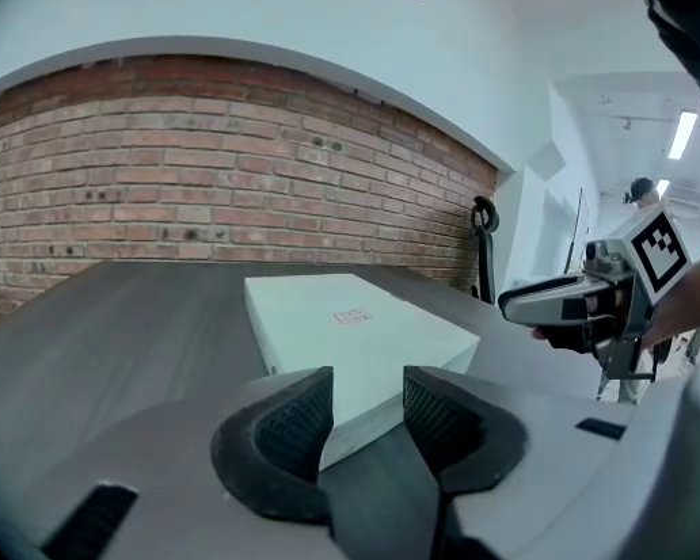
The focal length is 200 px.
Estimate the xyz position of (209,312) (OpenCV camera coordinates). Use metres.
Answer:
(-0.257, 0.062, 0.342)

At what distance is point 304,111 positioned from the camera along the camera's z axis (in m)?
0.579

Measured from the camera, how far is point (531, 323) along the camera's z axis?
14.0 cm

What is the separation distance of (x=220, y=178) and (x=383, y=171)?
1.977 ft

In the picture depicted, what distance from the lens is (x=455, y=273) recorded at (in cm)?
113.3

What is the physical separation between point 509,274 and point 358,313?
1255 mm

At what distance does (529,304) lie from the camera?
0.463 ft

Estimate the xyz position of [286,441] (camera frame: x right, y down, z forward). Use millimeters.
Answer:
(-29, 71, 77)

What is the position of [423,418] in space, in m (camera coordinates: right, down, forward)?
(0.035, 0.070, 0.088)

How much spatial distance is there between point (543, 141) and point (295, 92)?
133.3cm

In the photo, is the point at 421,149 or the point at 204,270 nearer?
the point at 204,270

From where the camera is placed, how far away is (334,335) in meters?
0.226

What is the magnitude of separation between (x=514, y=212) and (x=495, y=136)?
47.4 centimetres

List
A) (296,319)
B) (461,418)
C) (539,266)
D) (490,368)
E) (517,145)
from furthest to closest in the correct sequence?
(539,266) → (517,145) → (490,368) → (296,319) → (461,418)

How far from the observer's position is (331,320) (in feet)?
0.841

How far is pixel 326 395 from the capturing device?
0.106m

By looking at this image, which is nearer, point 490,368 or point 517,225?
point 490,368

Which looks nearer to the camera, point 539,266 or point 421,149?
point 421,149

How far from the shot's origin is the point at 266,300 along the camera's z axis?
0.950 feet

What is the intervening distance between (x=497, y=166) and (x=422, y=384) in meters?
1.403

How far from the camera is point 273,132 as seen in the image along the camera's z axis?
57.1 cm

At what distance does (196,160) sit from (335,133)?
1.589ft

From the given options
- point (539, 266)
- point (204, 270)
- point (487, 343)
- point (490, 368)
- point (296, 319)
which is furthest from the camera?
point (539, 266)
